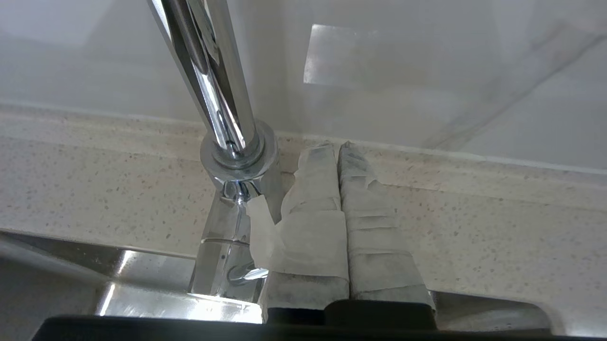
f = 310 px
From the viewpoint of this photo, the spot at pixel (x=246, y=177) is 179 millimetres away.
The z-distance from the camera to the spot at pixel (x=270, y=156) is 185 millimetres.
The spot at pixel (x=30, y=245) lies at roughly 277 millimetres from the camera.
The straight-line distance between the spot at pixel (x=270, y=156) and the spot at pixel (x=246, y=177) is 20 millimetres.
